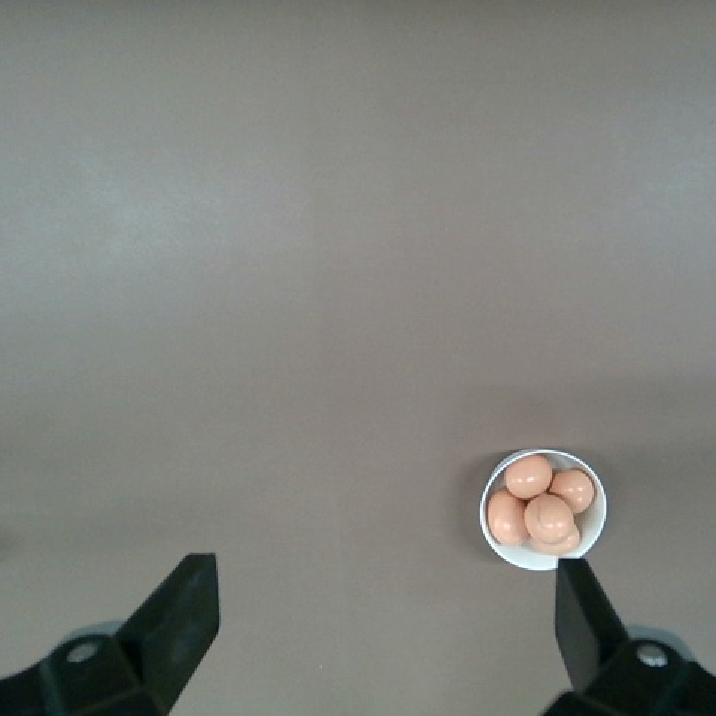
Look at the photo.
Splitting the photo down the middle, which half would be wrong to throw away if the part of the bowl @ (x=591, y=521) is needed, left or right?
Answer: right
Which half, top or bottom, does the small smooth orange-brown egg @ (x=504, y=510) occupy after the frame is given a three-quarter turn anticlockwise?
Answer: bottom
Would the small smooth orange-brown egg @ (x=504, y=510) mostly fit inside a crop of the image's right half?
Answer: yes
